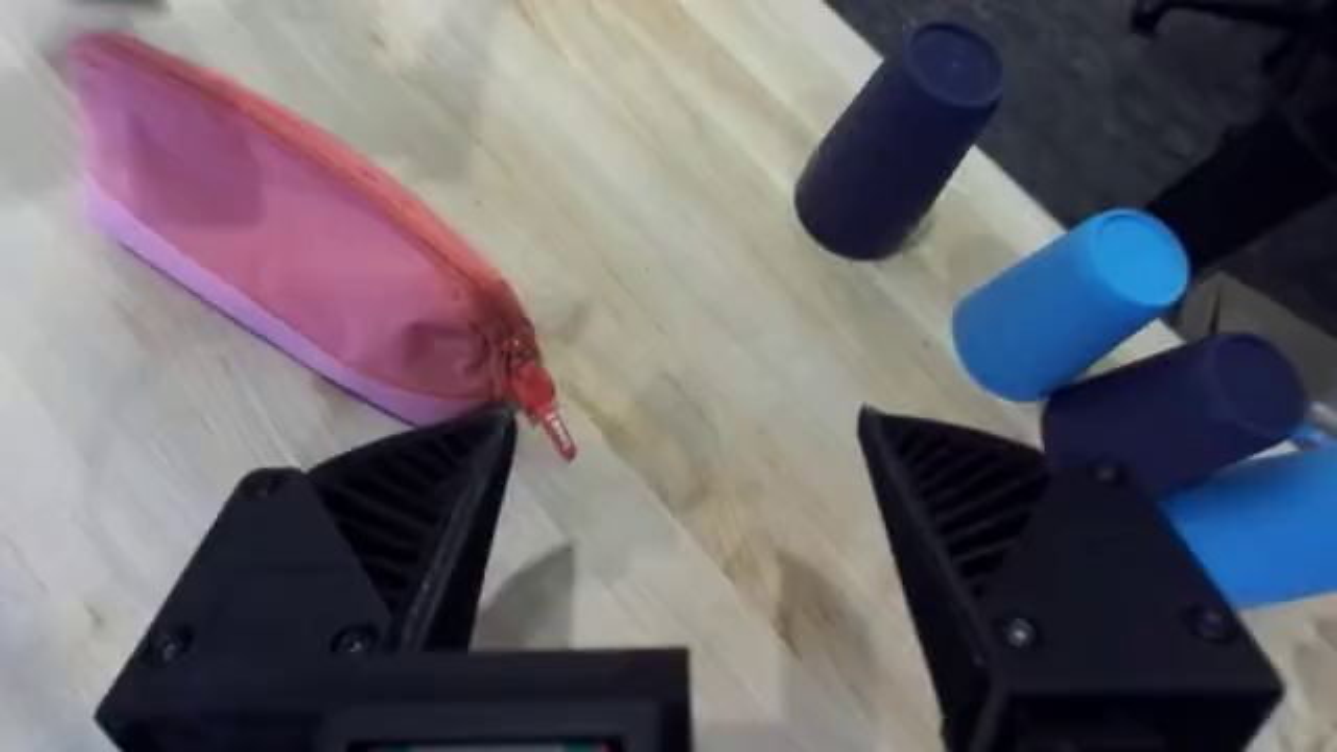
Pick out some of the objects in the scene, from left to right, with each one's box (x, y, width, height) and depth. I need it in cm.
1. pink pencil case: [67, 33, 507, 427], 31.5 cm
2. dark navy cup: [794, 23, 209, 236], 38.0 cm
3. blue cup: [953, 209, 236, 192], 39.2 cm
4. dark navy cup: [1042, 334, 266, 163], 35.4 cm
5. blue cup: [1164, 447, 173, 161], 36.0 cm

